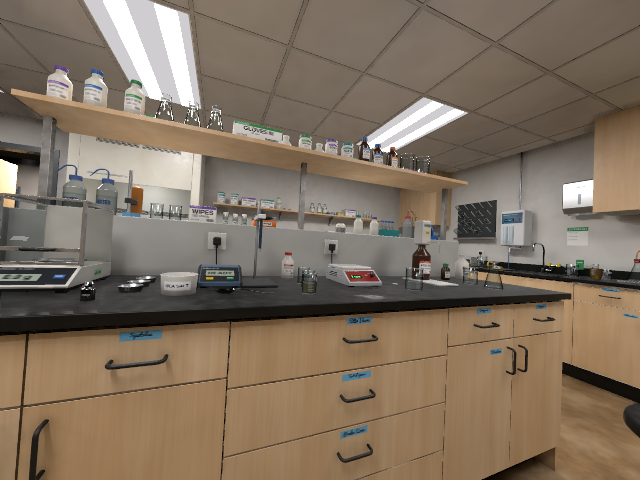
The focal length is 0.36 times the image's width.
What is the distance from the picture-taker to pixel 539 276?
8.067ft

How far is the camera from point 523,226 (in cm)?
304.2

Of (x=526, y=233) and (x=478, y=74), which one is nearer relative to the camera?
(x=478, y=74)

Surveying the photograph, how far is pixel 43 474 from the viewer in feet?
1.736

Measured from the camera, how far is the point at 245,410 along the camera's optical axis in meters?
0.684

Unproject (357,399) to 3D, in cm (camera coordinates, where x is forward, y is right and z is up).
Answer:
(77.4, 11.6, -49.5)

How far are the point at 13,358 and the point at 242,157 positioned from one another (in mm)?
1217

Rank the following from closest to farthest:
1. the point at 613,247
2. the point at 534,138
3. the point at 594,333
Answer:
the point at 594,333 → the point at 613,247 → the point at 534,138

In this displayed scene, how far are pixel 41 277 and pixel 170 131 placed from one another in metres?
0.770

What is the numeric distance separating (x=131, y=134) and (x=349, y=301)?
4.305 ft

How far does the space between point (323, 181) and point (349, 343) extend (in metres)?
3.894

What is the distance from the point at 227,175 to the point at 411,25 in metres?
3.056

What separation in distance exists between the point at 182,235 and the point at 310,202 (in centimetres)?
324.3

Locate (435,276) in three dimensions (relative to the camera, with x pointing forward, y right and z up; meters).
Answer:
(1.767, 0.817, -0.258)

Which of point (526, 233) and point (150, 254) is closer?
point (150, 254)

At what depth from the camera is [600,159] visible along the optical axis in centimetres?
232.6

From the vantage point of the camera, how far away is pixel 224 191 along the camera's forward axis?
3.806 m

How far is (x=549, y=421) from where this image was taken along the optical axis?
1.216 meters

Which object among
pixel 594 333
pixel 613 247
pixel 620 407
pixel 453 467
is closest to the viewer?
pixel 453 467

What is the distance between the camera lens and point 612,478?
1.246m

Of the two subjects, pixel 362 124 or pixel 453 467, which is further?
pixel 362 124

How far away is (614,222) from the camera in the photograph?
2456 mm

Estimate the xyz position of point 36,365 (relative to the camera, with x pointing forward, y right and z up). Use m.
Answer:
(0.526, -0.597, -0.264)
